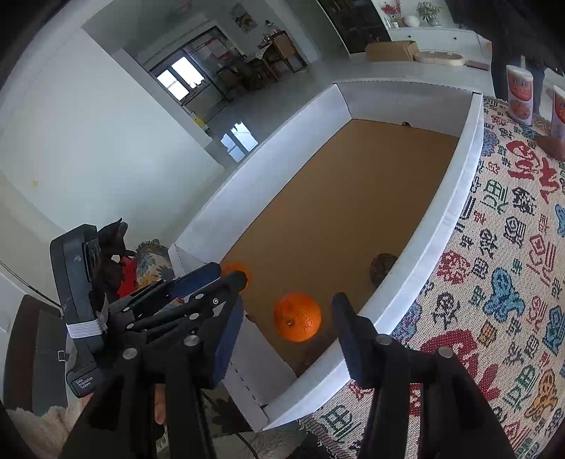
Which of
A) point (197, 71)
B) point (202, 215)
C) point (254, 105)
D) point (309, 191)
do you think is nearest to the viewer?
point (202, 215)

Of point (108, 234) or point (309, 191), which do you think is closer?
point (309, 191)

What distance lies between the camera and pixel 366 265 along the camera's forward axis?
248 mm

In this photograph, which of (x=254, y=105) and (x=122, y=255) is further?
(x=254, y=105)

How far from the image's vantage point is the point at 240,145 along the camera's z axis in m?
2.17

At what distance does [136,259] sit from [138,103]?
1266mm

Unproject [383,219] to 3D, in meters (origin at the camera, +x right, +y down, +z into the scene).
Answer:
(0.129, -0.032, 0.265)

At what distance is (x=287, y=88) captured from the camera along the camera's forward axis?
2594 millimetres

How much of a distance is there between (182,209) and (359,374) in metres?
2.04

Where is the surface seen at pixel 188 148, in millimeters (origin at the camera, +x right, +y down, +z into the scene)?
(-823, -807, 1593)

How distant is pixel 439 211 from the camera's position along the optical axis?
0.14 m

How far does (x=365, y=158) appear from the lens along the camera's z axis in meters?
0.34

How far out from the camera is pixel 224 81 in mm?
3634

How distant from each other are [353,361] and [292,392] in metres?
0.10

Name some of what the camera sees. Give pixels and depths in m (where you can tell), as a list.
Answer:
- brown fruit [383, 267]: 0.211 m
- orange [297, 317]

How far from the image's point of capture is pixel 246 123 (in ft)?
8.18

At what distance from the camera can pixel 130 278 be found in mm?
766

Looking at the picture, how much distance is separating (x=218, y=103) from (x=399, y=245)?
5.22m
